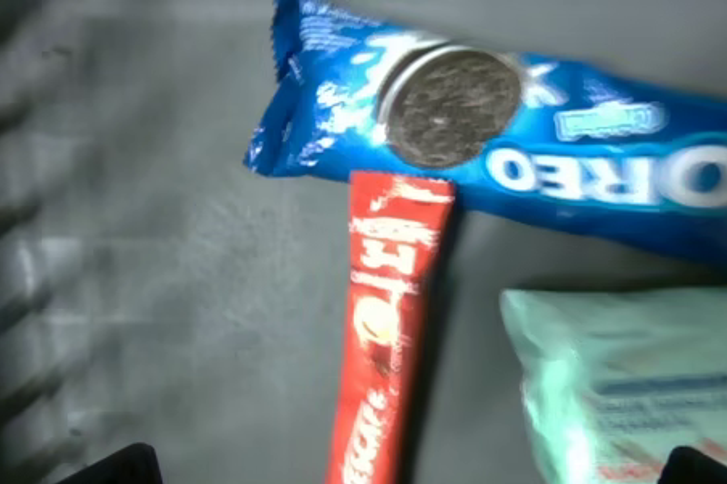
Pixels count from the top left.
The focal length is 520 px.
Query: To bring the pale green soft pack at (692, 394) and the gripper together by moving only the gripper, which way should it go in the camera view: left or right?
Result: right
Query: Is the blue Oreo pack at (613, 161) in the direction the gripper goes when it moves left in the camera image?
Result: no
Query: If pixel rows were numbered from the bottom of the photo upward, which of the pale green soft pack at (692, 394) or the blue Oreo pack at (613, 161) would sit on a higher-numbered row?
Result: the blue Oreo pack
